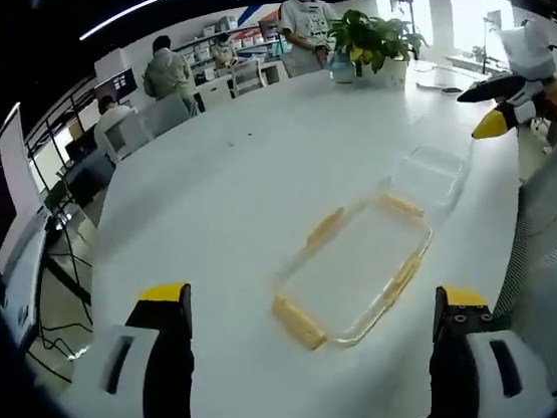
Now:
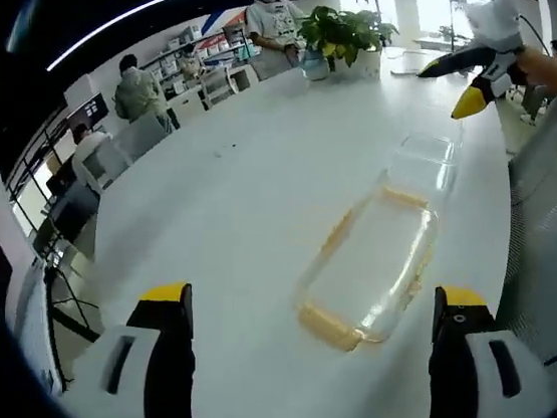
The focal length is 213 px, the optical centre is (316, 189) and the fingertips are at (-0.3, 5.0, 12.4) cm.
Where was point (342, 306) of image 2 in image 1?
[316, 305]
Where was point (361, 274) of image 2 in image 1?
[342, 274]
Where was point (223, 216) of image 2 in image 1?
[225, 200]
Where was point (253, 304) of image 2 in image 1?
[232, 290]
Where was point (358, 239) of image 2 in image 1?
[346, 241]
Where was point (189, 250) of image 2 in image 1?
[186, 229]
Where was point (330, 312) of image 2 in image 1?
[304, 309]
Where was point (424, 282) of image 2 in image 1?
[403, 292]
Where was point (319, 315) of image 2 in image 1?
[293, 310]
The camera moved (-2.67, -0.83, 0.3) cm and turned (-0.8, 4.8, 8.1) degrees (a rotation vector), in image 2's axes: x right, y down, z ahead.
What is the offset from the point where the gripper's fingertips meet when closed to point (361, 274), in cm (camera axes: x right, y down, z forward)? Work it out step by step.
In image 1: (342, 274)
Lens distortion: small
With the camera's turn undone = (342, 274) rotated by (0.8, -4.8, -8.1) degrees = (335, 267)
Parallax in x = 335 - 361 = -26 px
Pixels from centre = 335 - 316 = 19 px
Depth = (focal length × move right - pixels from centre × move ahead) / parallax = (213 × (-2.67) - 19 × 0.3) / (-26) = (-568.71 - 5.7) / (-26) = -574.41 / (-26) = 22.1 cm
Right of the camera ≈ 5.1 cm
Down from the camera ≈ 9.6 cm
From the fingertips = (right, down, depth) - fingertips = (5.1, 9.6, 22.1) - (-0.3, 5.0, 12.4) = (5.4, 4.6, 9.7) cm
Would closing now pinch that exact spot? no
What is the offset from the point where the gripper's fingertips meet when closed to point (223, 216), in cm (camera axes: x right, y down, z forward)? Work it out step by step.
In image 1: (225, 200)
Lens distortion: too large to triangulate
Depth by eye ≈ 32.4 cm
Right of the camera ≈ -15.3 cm
Down from the camera ≈ 4.5 cm
From the fingertips = (right, down, depth) - fingertips = (-15.3, 4.5, 32.4) - (-0.3, 5.0, 12.4) = (-15.0, -0.5, 20.0) cm
Would closing now pinch that exact spot? no
